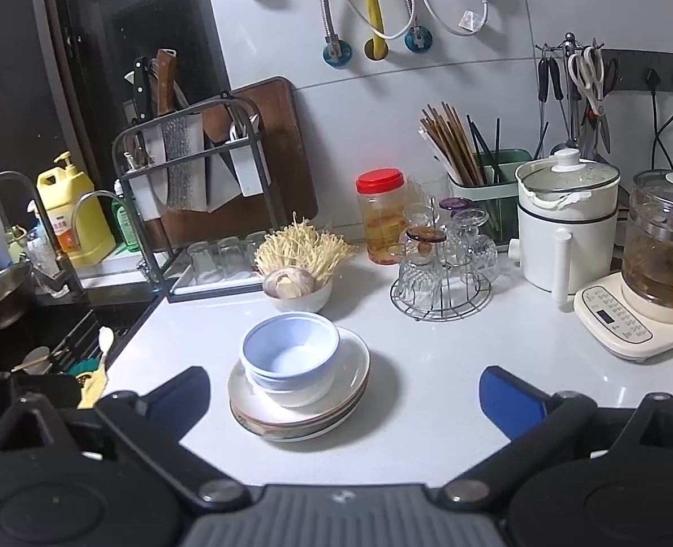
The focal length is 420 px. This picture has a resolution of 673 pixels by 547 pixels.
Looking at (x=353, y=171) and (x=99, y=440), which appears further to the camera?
(x=353, y=171)

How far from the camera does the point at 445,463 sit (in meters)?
0.406

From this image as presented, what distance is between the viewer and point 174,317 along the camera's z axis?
0.805 m

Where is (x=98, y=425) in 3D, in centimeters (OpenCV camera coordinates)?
(-5.0, 3.2, 7.4)

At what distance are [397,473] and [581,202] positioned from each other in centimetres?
43.5

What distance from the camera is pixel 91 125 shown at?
1.022 m

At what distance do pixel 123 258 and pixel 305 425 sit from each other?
0.852m

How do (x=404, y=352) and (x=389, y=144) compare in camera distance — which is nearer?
(x=404, y=352)

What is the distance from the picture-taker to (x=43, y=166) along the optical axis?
1069 mm

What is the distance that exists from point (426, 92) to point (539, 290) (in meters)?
0.425

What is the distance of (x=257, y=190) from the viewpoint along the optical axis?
28.84 inches

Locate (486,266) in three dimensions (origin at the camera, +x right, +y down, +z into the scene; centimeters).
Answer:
(23.2, -1.0, 62.2)

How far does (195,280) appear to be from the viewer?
0.888 meters

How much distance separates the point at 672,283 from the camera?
410 millimetres

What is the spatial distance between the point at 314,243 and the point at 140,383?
385 mm

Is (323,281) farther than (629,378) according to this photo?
Yes

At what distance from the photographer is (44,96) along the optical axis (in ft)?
3.133

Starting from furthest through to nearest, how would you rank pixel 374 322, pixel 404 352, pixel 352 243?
pixel 352 243
pixel 374 322
pixel 404 352

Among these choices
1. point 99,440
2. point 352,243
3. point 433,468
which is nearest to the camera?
point 99,440

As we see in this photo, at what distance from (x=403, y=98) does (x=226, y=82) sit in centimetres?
37.0

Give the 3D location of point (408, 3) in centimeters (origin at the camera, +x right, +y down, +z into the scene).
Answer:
(13.0, -49.2, 64.1)

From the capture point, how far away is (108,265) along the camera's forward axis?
1.073 meters

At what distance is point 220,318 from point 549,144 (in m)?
0.718
